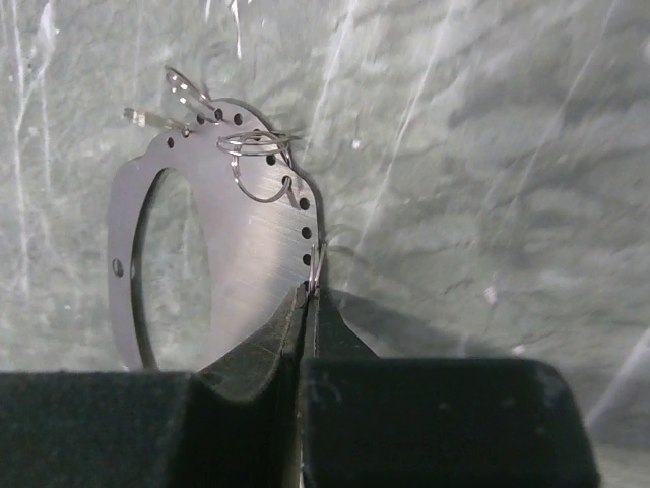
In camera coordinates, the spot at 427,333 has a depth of 137 millimeters.
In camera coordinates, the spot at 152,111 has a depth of 177 millimeters.
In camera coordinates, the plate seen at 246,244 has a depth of 166 millimeters.
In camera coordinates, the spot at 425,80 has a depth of 118 millimeters.
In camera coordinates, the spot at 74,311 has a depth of 252 millimeters.
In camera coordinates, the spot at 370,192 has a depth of 135 millimeters.
